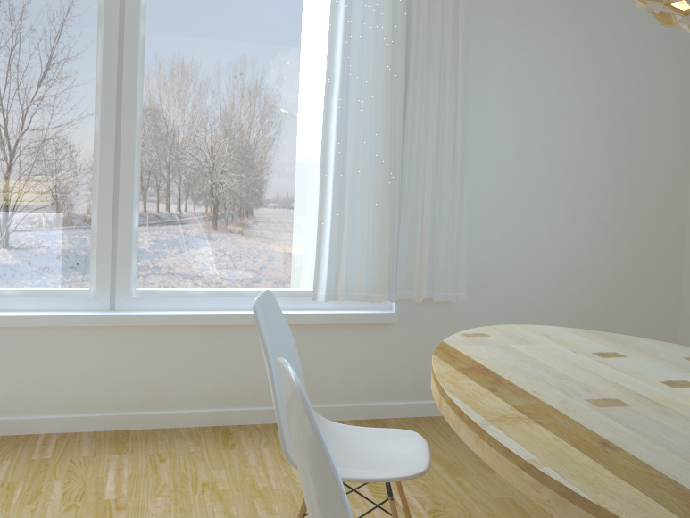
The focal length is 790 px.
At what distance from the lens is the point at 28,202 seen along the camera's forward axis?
3.61 m

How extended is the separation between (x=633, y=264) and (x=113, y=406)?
9.20 feet

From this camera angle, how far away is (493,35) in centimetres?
397

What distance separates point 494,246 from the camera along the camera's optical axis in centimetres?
411

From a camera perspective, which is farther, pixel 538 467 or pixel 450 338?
pixel 450 338

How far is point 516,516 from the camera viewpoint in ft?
9.76

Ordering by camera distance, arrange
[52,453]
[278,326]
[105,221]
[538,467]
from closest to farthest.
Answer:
[538,467] < [278,326] < [52,453] < [105,221]

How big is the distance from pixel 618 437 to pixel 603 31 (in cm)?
305

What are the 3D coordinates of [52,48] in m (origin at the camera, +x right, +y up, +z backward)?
(-1.32, 0.95, -3.55)

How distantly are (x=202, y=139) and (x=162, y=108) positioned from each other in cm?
23

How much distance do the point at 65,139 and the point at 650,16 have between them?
3.09 meters

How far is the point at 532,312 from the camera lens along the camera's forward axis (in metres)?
4.21

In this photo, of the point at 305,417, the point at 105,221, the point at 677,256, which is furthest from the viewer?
the point at 677,256

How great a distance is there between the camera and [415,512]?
298 centimetres

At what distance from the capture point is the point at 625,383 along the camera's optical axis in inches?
82.0

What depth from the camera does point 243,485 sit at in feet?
10.4

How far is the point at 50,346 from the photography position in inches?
143

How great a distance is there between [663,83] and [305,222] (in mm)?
2125

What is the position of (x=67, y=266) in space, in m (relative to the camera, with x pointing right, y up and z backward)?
(-1.28, -0.03, -3.68)

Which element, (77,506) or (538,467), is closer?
(538,467)

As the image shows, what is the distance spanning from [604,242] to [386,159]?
1371mm

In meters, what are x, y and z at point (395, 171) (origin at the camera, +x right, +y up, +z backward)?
(0.25, 0.42, -3.81)
